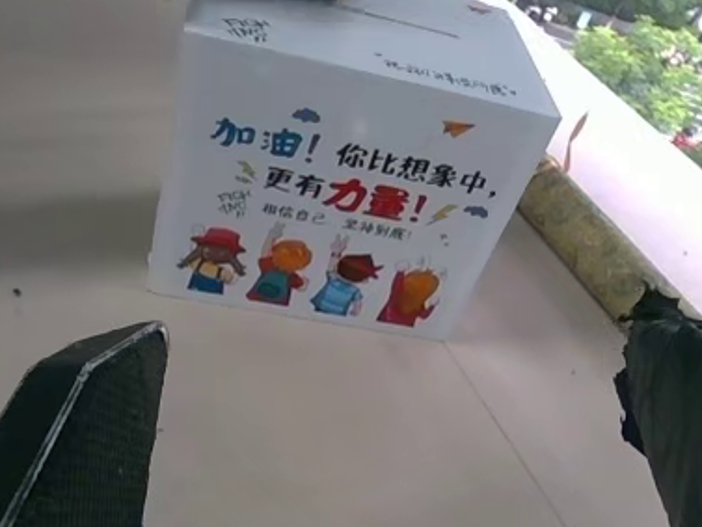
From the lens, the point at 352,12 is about 0.35 meters away.
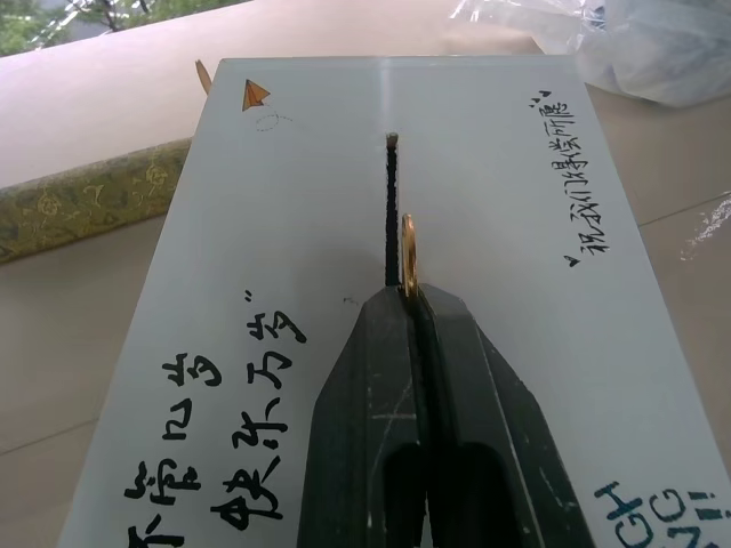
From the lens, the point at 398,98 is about 0.15 meters away.
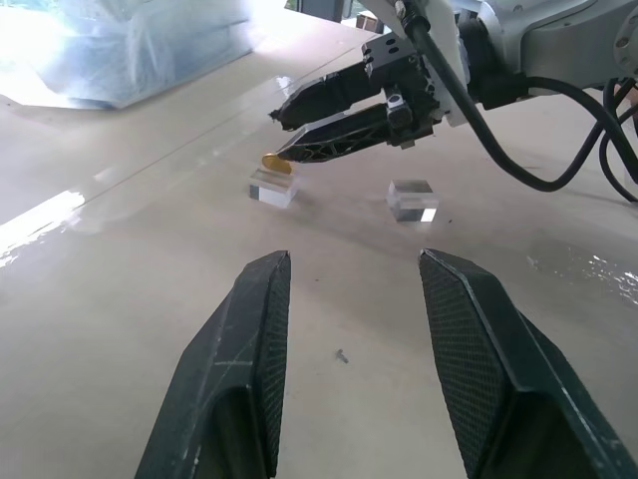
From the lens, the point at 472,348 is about 0.07 meters away.
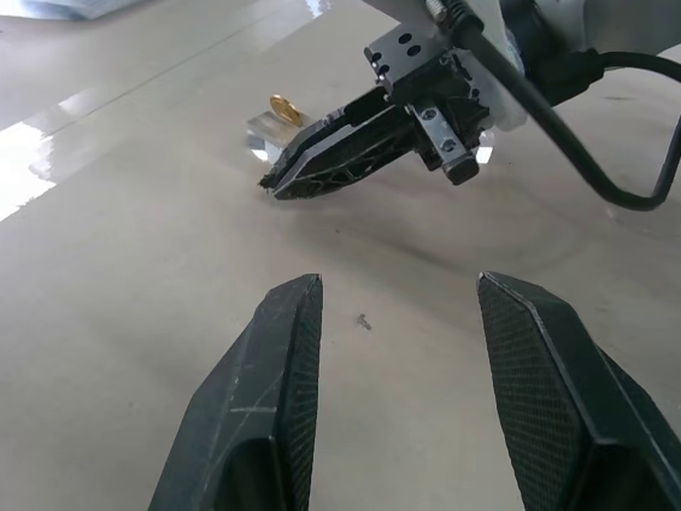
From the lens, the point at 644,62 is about 0.21 meters away.
